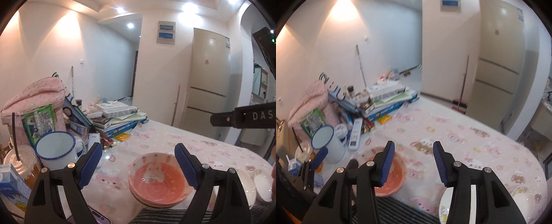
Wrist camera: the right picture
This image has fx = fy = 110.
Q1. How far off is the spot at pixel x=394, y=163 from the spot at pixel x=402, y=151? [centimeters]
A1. Approximately 8.9 centimeters.

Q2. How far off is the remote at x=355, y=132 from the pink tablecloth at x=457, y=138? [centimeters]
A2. Approximately 38.7 centimeters.

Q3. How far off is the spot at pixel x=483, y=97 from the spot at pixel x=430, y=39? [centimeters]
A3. Approximately 122.3 centimeters.

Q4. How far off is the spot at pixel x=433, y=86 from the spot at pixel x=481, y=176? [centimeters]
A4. Approximately 191.7 centimeters.

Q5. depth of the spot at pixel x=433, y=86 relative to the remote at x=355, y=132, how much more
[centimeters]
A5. Estimated 149.7 centimeters.

